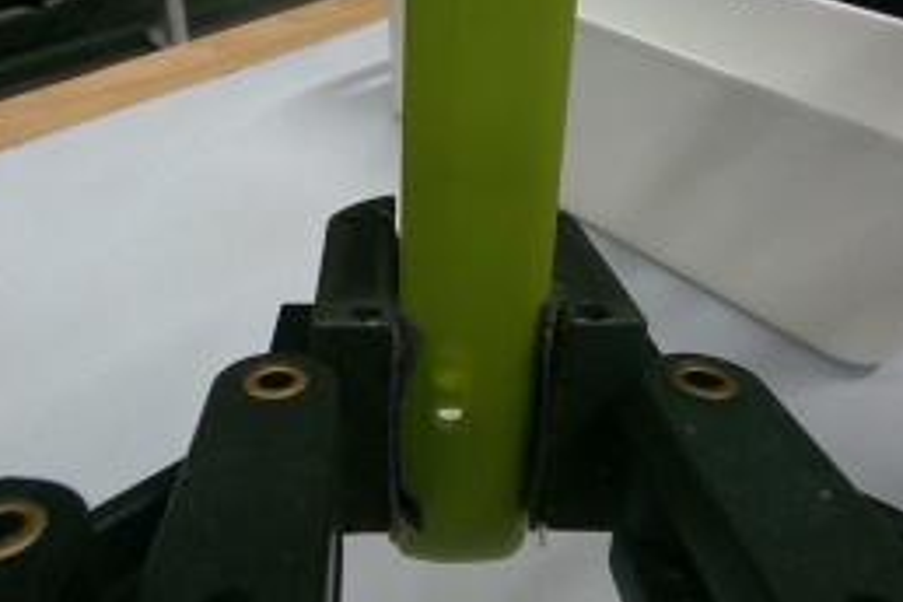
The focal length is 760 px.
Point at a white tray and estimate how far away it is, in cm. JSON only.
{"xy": [810, 141], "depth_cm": 24.7}
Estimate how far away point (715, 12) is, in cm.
34.6
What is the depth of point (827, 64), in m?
0.317
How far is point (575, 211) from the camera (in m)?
0.345
